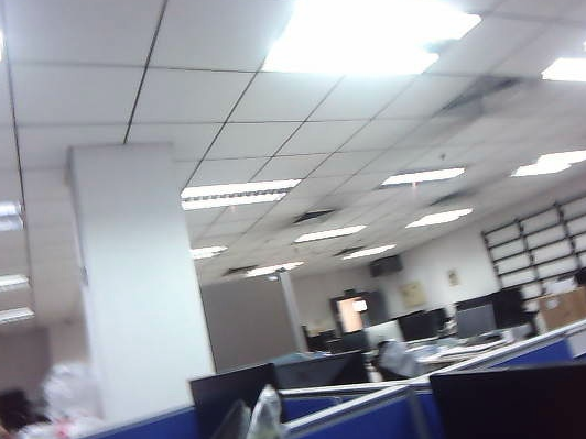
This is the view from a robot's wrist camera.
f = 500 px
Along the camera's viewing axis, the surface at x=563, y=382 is 49 centimetres out.
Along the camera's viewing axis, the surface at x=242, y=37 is 206 centimetres out.
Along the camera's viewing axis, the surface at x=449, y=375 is 61 centimetres out.
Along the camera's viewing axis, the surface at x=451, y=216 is 463 centimetres out.
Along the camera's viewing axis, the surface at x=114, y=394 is 227 centimetres out.
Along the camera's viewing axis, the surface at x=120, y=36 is 189 centimetres out.
